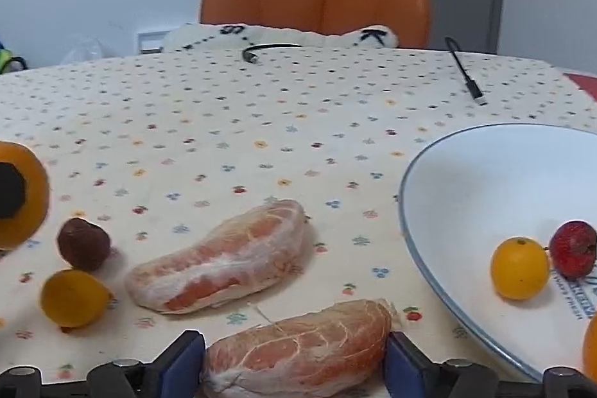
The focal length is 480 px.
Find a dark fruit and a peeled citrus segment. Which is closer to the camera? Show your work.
Dark fruit: at (83, 243), depth ≈ 20.1 cm
Peeled citrus segment: at (298, 365), depth ≈ 12.6 cm
Depths: 12.6 < 20.1
Closer to the camera: peeled citrus segment
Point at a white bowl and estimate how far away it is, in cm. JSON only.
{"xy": [462, 163], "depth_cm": 23.0}
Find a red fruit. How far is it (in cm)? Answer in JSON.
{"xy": [574, 248], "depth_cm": 18.4}
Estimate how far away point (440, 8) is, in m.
1.61
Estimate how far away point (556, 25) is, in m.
1.22
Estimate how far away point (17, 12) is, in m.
1.56
